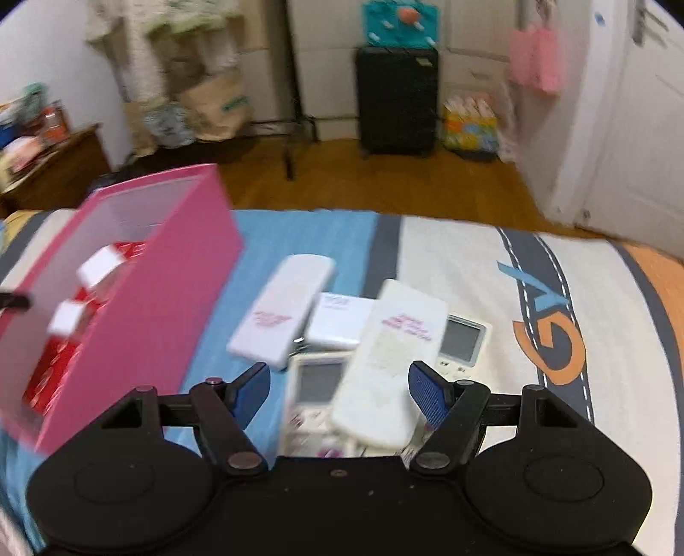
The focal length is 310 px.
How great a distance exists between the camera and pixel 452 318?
10.27 inches

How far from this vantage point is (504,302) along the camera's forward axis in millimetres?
274

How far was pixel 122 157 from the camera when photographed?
134.5 centimetres

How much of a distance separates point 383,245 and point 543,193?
3.640 ft

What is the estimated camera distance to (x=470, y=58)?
3.576 feet

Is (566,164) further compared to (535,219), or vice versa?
(535,219)

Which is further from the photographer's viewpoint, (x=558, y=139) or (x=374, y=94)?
(x=374, y=94)

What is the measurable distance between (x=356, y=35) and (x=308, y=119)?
0.51 m

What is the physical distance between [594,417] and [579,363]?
0.173 ft

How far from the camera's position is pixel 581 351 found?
0.742ft

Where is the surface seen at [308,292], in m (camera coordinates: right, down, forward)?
(-0.027, -0.005, 0.285)

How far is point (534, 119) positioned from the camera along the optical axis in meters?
1.01

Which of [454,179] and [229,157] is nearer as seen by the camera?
[454,179]

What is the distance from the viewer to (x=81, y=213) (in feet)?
0.99

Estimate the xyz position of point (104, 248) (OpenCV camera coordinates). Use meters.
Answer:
(-0.300, -0.064, 0.325)

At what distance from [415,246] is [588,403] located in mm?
241

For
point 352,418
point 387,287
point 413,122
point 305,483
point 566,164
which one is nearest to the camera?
point 305,483

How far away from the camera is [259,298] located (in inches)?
11.53

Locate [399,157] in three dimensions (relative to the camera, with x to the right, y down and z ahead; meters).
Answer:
(0.291, -0.661, 1.377)

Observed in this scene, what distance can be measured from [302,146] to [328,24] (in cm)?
66.3

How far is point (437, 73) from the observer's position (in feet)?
3.37

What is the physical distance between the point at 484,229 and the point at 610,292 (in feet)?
0.59

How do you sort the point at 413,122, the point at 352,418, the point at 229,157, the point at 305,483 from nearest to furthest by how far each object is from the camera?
the point at 305,483, the point at 352,418, the point at 413,122, the point at 229,157
